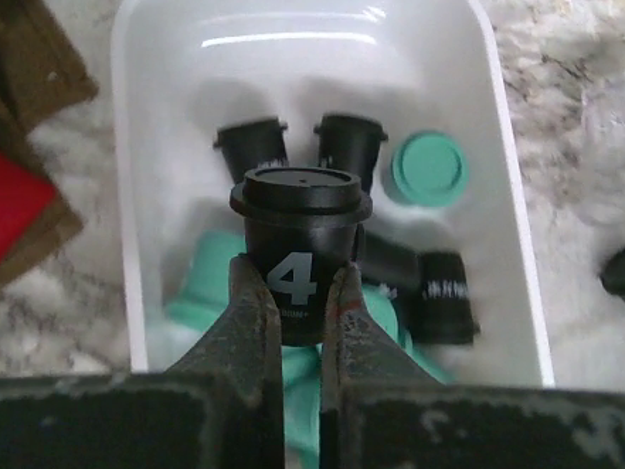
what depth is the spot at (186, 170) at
about 27.1 centimetres

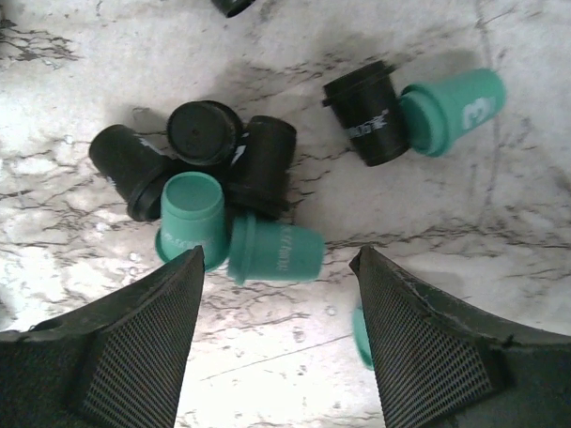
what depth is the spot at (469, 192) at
about 19.4 centimetres

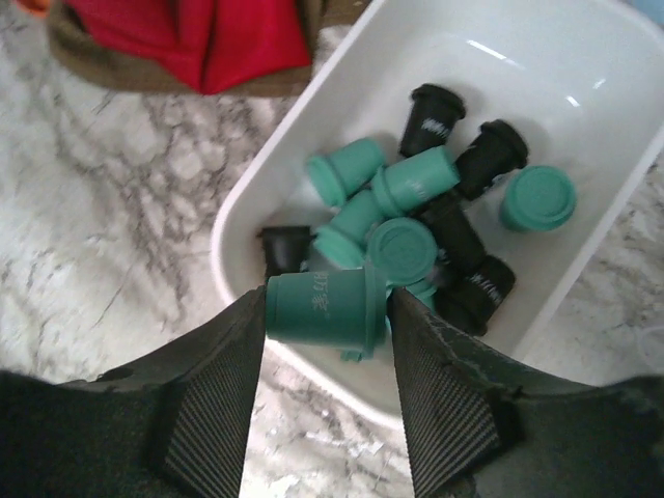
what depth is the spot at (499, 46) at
about 26.2 centimetres

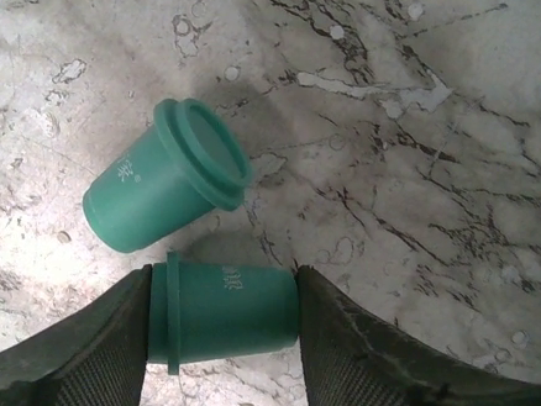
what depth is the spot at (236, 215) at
about 16.0 centimetres

